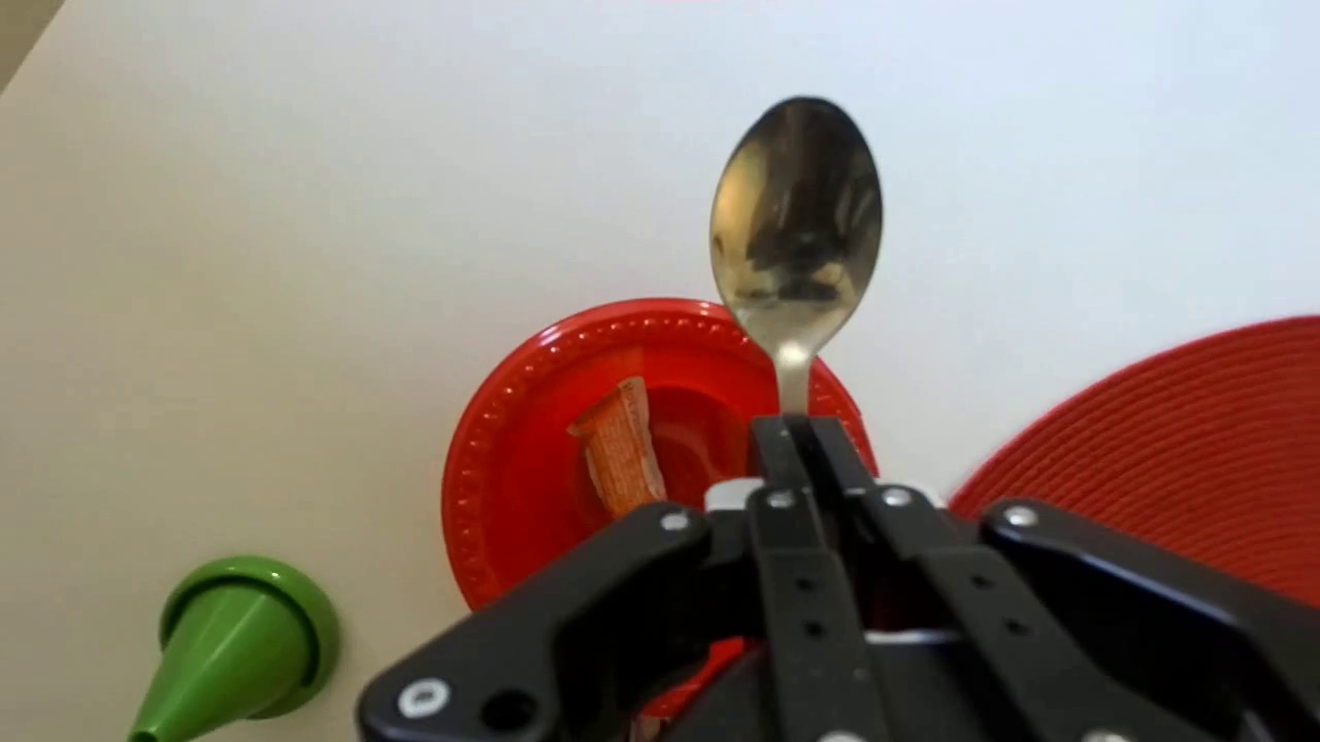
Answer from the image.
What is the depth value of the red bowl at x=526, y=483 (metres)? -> 0.270m
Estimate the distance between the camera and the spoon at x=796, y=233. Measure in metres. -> 0.165m
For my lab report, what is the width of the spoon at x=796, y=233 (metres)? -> 0.038m
